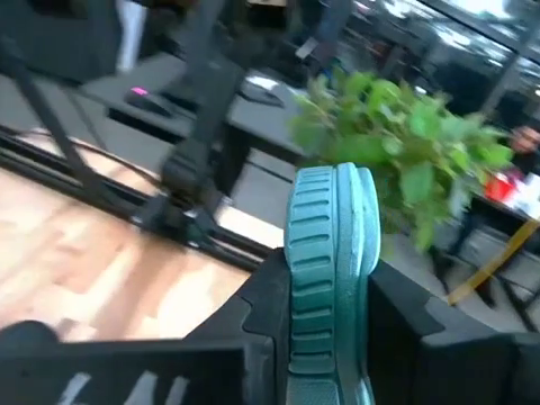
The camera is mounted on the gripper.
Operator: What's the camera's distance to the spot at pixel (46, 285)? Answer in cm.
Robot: 51.3 cm
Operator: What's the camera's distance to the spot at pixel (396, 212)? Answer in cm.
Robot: 38.7 cm
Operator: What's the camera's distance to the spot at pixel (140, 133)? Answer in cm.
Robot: 93.9 cm
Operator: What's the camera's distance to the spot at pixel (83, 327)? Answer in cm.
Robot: 48.2 cm
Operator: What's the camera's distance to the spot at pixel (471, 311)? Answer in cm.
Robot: 260.4 cm
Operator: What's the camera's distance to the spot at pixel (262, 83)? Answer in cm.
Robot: 127.0 cm
